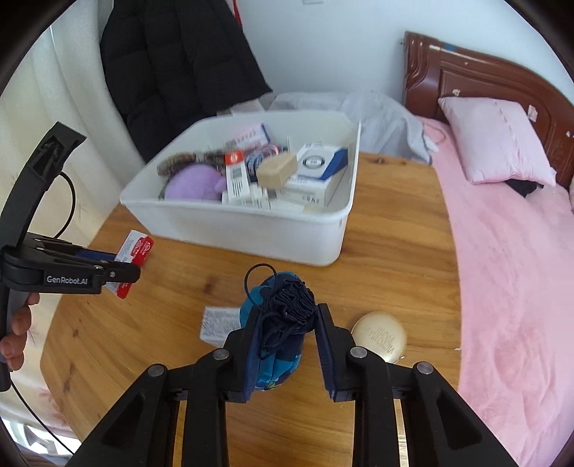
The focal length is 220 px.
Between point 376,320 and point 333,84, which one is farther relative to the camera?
point 333,84

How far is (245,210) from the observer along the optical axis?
182 millimetres

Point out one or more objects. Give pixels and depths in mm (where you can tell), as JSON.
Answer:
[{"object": "pink bed", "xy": [502, 269]}, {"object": "round gold compact", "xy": [379, 336], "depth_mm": 170}, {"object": "small white printed box", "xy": [219, 323], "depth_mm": 173}, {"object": "blue drawstring pouch", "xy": [287, 298], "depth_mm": 115}]

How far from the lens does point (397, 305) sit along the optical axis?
0.201 m

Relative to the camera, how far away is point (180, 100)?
44.1cm

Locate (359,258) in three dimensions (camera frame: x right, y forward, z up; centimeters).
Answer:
(7.7, 23.9, -0.7)

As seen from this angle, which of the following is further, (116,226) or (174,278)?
(116,226)

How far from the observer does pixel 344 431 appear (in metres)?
0.139

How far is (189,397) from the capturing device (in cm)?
5.1

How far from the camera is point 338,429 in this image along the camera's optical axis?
0.465ft

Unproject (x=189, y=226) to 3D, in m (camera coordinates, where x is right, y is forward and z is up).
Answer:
(-0.119, 0.239, 0.030)

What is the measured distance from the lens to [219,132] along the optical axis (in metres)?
0.367

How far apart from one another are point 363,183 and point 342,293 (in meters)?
0.184

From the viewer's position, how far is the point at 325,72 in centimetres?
70.3

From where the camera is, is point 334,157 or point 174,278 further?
point 334,157

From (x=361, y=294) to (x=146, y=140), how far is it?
63.5 cm

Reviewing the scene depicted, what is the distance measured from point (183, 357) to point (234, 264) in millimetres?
124

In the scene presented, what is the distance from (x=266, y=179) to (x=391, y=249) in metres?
0.172
